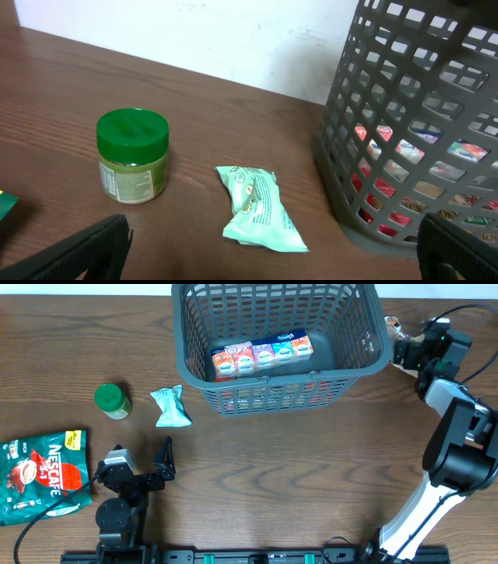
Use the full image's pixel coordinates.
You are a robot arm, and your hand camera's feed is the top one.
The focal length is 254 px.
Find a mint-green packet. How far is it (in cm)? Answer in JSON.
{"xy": [258, 206], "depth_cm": 24.7}
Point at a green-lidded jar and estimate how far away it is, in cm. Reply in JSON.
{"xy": [132, 154], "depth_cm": 22.9}
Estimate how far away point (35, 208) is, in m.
0.240
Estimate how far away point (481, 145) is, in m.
0.176
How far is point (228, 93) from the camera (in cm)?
54.4
